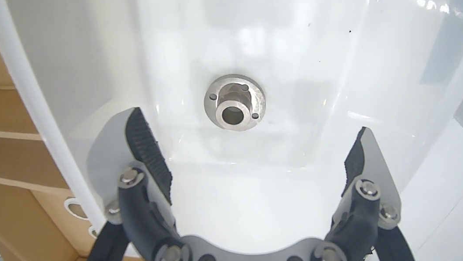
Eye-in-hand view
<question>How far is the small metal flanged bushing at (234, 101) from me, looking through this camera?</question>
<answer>By my estimate, the small metal flanged bushing at (234, 101) is 17.0 cm from the camera.</answer>
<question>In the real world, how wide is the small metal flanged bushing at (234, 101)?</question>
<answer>Edge to edge, the small metal flanged bushing at (234, 101) spans 5.5 cm.</answer>
